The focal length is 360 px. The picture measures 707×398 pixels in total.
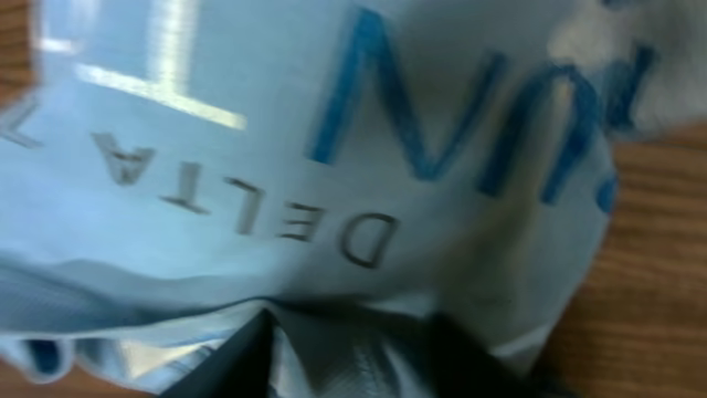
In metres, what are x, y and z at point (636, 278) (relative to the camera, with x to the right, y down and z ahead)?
(0.093, 0.026, 0.115)

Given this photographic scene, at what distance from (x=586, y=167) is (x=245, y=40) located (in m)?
0.12

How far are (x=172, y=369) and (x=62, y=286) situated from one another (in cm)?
6.2

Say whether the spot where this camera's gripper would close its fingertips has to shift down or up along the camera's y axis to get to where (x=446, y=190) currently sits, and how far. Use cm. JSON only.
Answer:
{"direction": "up", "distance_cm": 3.7}

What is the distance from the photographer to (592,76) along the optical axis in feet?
0.34

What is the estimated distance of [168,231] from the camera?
0.15m

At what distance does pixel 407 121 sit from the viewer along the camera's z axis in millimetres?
123

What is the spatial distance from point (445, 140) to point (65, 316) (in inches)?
6.85

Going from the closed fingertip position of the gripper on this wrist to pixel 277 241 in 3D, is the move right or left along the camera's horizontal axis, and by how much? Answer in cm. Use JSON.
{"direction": "left", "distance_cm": 2.8}

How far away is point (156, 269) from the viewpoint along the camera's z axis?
5.88 inches

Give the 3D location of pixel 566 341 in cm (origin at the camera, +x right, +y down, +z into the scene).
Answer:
(7.7, 5.1, 12.6)

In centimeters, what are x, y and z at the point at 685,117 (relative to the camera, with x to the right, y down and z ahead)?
(9.6, -2.3, 10.2)

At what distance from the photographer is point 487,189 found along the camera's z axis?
0.392ft

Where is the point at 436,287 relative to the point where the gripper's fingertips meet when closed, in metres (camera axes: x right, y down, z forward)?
(0.031, -0.003, 0.031)

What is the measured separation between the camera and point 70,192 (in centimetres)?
15.5

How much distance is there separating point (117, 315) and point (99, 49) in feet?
0.37

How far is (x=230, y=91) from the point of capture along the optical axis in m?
0.14

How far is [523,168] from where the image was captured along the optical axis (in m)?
0.12

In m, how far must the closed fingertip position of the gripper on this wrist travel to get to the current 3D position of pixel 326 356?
0.03

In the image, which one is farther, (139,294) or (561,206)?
(139,294)

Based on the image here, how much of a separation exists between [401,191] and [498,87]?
0.05 metres

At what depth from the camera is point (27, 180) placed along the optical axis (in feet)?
0.52

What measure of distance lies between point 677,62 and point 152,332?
203mm

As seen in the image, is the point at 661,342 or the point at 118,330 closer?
the point at 661,342

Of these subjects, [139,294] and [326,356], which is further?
[139,294]
